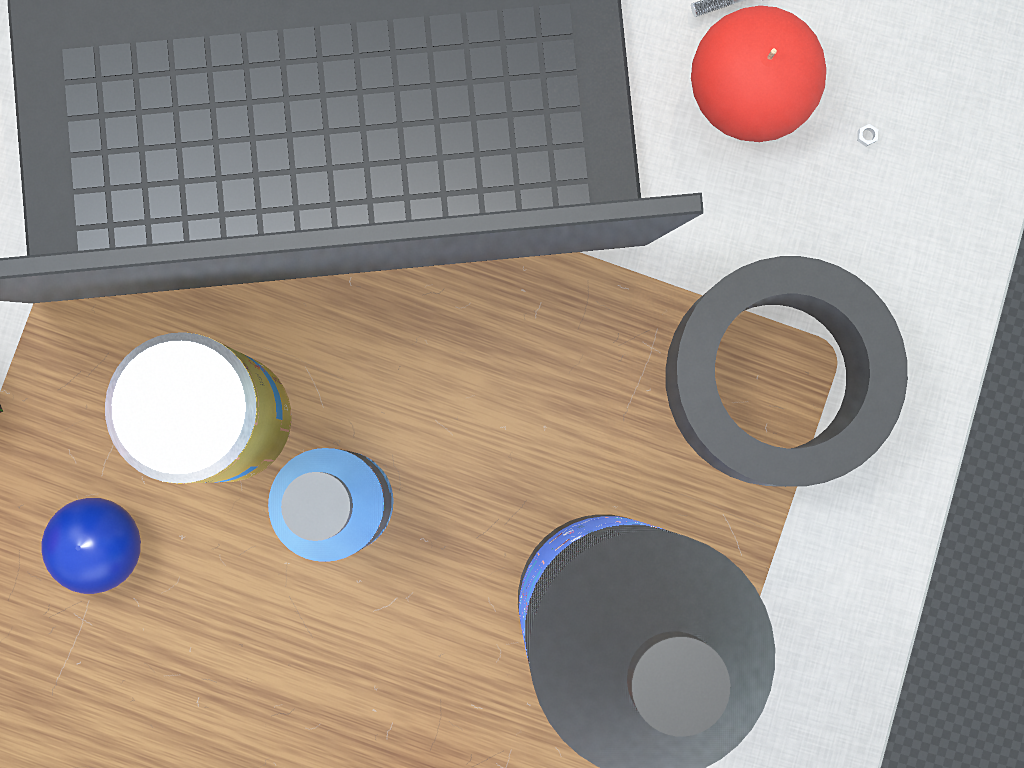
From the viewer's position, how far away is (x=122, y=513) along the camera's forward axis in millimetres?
726

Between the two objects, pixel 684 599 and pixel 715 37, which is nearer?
pixel 684 599

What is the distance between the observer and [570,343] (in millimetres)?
765

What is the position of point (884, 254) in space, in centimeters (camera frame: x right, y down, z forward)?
(19.6, -6.8, 77.2)

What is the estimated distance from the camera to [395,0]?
0.76 m

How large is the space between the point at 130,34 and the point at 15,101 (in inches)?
2.70

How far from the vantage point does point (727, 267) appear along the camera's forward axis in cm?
77.0

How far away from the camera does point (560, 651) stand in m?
0.51

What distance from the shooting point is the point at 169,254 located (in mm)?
560

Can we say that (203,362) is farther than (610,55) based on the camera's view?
No

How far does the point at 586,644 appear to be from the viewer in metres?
0.49

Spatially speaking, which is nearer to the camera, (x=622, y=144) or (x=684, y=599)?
(x=684, y=599)

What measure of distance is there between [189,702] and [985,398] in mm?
1040

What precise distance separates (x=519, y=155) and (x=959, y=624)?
967 millimetres

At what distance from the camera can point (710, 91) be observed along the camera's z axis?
0.73 meters

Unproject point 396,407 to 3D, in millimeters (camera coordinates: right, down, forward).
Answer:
(-60, 12, 761)

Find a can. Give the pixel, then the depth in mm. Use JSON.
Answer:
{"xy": [196, 411], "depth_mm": 638}

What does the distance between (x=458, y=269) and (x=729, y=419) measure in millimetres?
163
